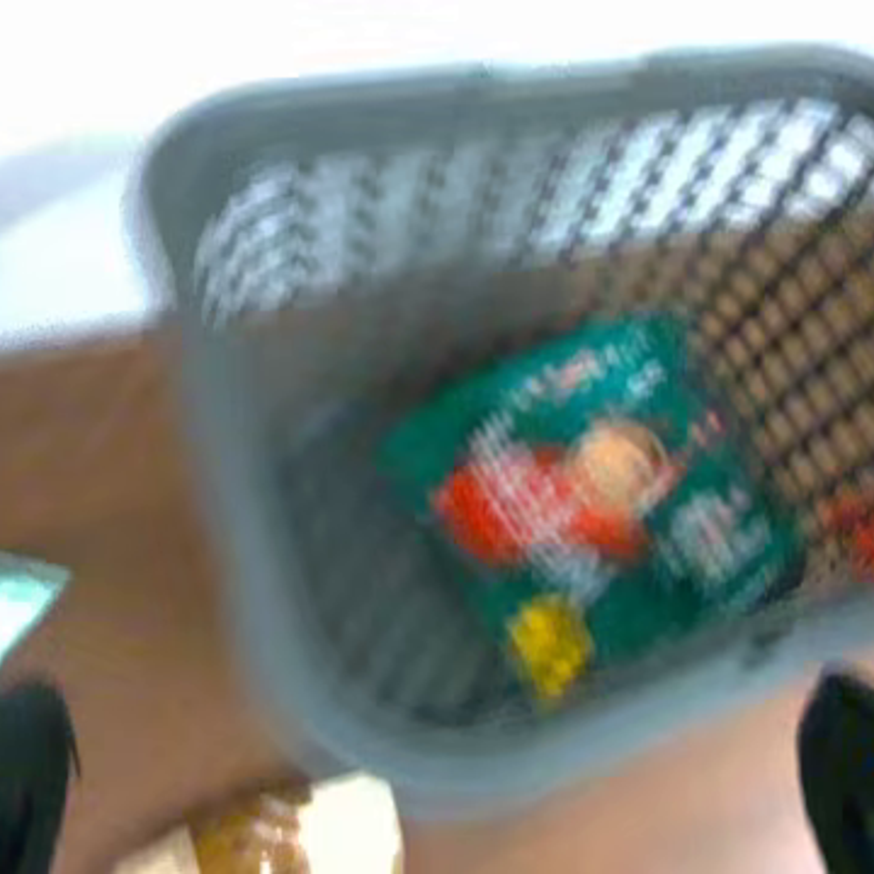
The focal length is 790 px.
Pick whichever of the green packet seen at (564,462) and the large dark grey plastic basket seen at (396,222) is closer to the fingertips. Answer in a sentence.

The large dark grey plastic basket, it's closer.

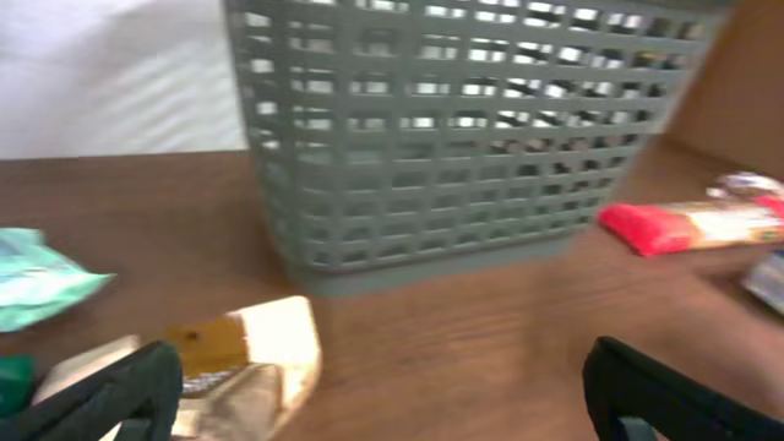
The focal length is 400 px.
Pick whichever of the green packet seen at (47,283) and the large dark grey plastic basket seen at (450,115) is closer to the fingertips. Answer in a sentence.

The large dark grey plastic basket, it's closer.

